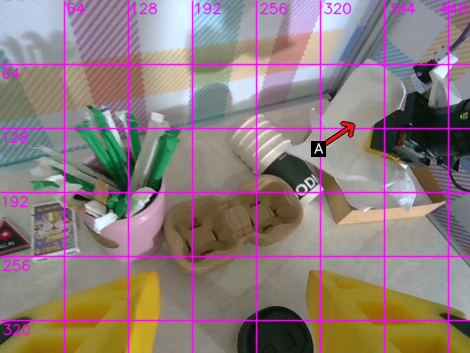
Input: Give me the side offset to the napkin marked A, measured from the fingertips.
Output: 17.2 centimetres to the right
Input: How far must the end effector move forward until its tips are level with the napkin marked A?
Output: 32.7 centimetres
